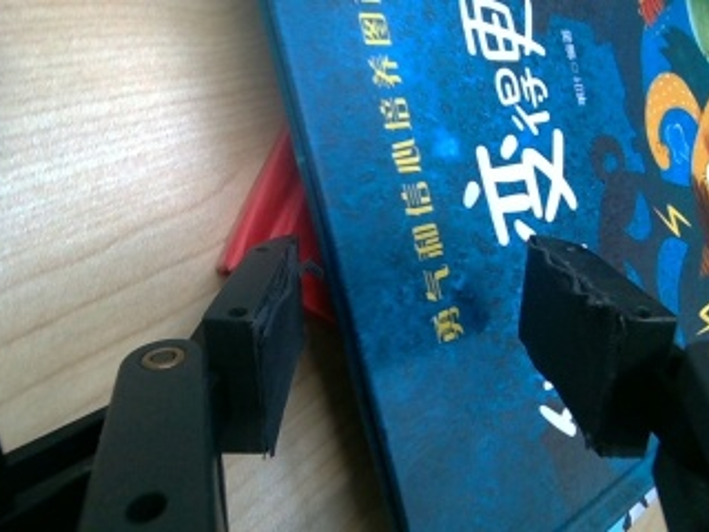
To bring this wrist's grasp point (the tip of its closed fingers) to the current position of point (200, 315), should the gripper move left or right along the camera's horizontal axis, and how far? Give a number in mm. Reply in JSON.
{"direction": "left", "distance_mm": 47}

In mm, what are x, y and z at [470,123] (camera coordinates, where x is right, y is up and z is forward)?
(28, 35, 116)

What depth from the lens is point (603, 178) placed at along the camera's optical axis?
153mm

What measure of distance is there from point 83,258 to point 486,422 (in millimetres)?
92

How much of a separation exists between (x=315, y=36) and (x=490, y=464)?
0.097 metres

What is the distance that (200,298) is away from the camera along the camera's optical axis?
10.8 cm

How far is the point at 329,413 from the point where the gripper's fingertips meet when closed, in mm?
41

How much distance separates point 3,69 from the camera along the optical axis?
0.095 meters

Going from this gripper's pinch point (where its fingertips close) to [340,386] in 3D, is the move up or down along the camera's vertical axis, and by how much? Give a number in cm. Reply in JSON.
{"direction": "down", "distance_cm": 2.9}

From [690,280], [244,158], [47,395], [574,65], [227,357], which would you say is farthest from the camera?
[690,280]

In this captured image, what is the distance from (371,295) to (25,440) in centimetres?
7.0

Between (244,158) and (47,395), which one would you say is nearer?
(47,395)

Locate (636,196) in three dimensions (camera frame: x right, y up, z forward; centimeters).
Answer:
(9.8, 2.4, 16.3)

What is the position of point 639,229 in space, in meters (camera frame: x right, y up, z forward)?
(0.098, 0.013, 0.162)

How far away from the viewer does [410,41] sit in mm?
107

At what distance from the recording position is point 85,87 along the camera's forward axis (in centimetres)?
10.1

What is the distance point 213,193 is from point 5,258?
0.042 metres

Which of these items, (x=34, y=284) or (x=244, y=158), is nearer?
(x=34, y=284)

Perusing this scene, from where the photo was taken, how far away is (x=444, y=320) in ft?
0.336

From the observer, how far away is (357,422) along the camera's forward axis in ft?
0.408

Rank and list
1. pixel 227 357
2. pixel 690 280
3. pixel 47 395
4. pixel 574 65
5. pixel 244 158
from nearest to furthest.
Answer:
pixel 227 357 → pixel 47 395 → pixel 244 158 → pixel 574 65 → pixel 690 280

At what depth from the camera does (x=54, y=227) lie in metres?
0.096

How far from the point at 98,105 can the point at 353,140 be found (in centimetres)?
5.5

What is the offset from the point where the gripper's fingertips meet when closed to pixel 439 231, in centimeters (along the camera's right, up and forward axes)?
(0.6, 0.9, -0.7)

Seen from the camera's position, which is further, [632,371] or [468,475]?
[468,475]

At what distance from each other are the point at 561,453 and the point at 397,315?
2.47 inches

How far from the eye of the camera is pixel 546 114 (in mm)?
138
